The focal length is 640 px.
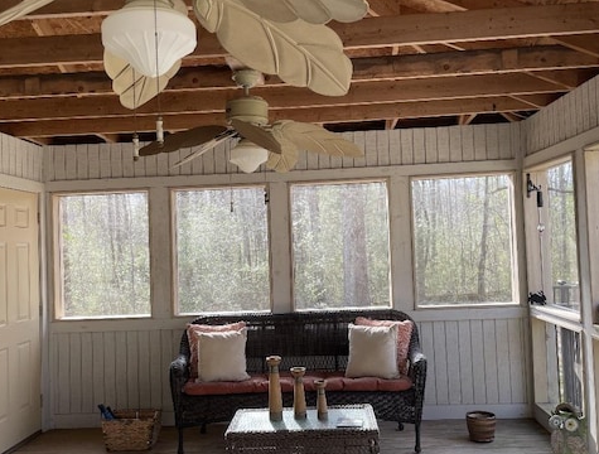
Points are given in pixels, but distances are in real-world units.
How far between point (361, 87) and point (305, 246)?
5.70ft

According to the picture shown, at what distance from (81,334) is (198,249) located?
135cm

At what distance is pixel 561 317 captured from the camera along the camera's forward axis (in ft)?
16.0

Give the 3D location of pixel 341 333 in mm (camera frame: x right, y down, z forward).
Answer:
(364, 933, 5590)

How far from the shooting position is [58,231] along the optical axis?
6105 mm

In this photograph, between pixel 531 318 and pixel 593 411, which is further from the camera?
pixel 531 318

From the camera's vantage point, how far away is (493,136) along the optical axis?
585 centimetres

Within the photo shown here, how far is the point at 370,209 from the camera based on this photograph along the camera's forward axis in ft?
19.5

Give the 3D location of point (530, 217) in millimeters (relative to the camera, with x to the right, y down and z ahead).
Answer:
(2077, -86, 5757)

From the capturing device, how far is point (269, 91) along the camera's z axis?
4.86m

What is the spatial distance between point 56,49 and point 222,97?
1.49 m

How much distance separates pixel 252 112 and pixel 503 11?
1.53 metres

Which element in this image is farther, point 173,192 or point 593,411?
point 173,192

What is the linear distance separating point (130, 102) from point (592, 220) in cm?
341

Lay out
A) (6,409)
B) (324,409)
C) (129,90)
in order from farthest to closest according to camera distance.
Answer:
(6,409) > (324,409) > (129,90)

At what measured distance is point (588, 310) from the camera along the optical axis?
14.2 feet

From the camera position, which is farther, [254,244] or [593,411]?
[254,244]

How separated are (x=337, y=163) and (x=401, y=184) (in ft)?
2.04

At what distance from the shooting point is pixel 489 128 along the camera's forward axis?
5.84m

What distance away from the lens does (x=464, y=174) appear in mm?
5871

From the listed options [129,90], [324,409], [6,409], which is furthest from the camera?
[6,409]

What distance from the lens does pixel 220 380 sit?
5.09 metres

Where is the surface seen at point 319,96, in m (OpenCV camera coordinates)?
(0.15, -0.98, 4.77)
